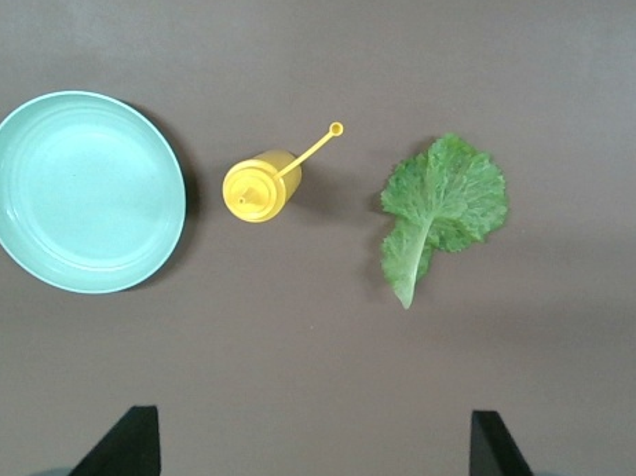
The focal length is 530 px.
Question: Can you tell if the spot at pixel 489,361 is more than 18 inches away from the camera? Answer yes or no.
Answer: Yes.

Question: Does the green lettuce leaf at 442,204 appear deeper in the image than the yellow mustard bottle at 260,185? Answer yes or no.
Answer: Yes.

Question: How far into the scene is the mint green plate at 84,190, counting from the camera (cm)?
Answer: 55.1 centimetres.

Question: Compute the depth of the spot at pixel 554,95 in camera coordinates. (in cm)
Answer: 50.5 centimetres.

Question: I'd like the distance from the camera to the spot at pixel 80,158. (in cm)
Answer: 54.4 centimetres.

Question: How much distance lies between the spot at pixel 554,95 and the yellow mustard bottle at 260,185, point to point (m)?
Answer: 0.314 metres.

